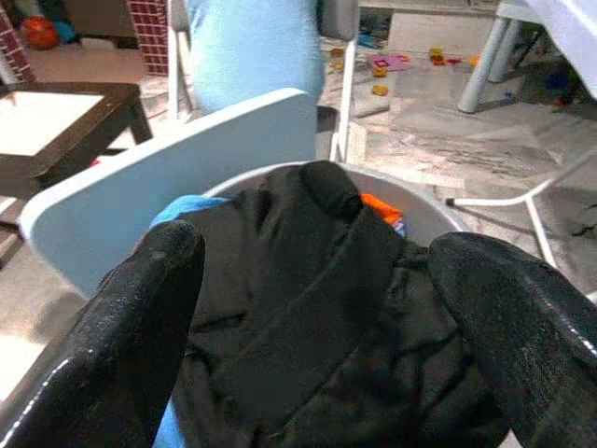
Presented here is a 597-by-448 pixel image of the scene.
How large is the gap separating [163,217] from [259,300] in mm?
184

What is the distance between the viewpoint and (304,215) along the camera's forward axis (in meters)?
0.294

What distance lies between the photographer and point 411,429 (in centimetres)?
22.5

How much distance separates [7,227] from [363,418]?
45.95 inches

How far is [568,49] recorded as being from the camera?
0.462 metres

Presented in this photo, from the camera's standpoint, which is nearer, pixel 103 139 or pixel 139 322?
pixel 139 322

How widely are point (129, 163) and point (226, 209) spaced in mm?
132

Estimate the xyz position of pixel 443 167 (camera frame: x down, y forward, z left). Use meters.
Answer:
(-0.214, 1.408, -0.535)

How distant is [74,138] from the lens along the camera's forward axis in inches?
31.30

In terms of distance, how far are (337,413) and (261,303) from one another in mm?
79

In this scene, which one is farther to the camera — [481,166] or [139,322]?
[481,166]

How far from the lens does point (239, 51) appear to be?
0.783 m

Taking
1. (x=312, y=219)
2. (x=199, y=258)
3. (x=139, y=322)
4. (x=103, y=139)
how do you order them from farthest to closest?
(x=103, y=139), (x=312, y=219), (x=199, y=258), (x=139, y=322)

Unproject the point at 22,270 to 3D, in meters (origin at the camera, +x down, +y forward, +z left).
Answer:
(0.129, 1.072, 0.793)

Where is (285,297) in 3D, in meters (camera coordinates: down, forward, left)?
(0.048, 0.250, 0.010)

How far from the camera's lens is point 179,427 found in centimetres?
22.4

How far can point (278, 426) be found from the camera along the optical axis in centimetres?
21.6

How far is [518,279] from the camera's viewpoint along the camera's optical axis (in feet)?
0.228

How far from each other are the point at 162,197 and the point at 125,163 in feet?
0.176

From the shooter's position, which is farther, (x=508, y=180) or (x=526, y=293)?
(x=508, y=180)

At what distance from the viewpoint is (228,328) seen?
0.247 metres

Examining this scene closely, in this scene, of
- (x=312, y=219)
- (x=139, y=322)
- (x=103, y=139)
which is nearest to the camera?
(x=139, y=322)
